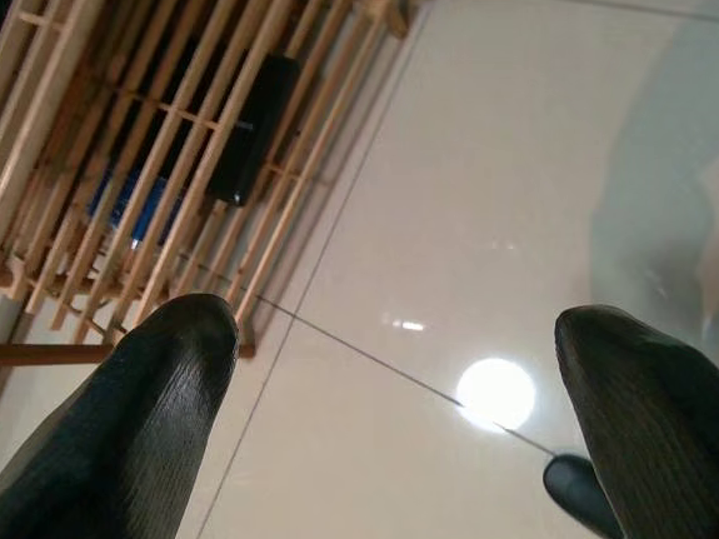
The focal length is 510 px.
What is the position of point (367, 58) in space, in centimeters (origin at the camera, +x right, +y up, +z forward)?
(1.1, 32.1, 77.1)

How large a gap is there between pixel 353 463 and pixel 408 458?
0.086m

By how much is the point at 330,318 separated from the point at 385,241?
0.143 metres

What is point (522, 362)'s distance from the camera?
0.650m

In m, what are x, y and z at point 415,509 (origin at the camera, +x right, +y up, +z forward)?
(0.075, -0.320, 0.676)

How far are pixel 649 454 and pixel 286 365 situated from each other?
2.478 ft

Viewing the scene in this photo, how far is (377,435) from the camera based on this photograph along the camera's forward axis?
0.717m

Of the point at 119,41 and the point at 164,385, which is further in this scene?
the point at 119,41

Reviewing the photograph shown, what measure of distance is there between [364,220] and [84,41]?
17.81 inches

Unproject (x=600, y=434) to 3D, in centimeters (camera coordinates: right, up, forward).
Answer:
(4.0, -2.7, 8.4)

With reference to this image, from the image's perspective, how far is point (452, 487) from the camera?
0.661 m

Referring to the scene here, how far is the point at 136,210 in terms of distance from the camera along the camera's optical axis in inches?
23.07

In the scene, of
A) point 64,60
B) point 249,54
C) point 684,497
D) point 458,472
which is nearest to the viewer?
point 684,497

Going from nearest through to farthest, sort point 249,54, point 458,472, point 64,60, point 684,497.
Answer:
point 684,497, point 64,60, point 249,54, point 458,472

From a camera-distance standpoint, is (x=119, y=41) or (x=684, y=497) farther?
(x=119, y=41)

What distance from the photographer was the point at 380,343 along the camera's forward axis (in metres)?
0.736

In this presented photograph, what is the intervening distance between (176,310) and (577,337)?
0.070m

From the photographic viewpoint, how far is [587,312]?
3.67 inches

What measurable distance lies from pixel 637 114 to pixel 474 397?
0.416 m

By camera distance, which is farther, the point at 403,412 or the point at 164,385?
the point at 403,412

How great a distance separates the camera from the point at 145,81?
0.590 metres

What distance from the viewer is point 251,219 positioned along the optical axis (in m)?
0.810

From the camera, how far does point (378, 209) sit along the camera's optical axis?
0.763 m
